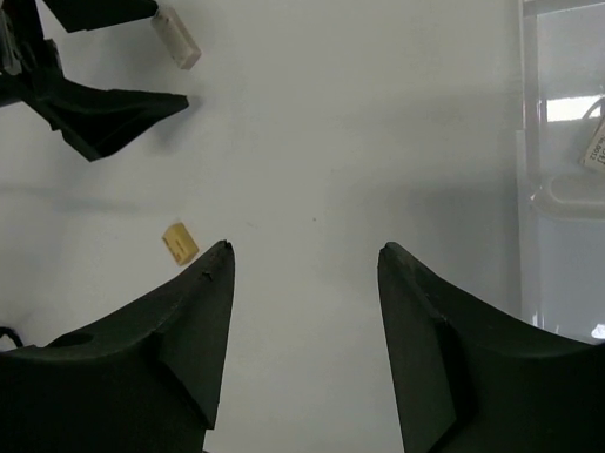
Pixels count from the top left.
Does the white tray near (600, 237) lie left or right of the jaws?
=> Right.
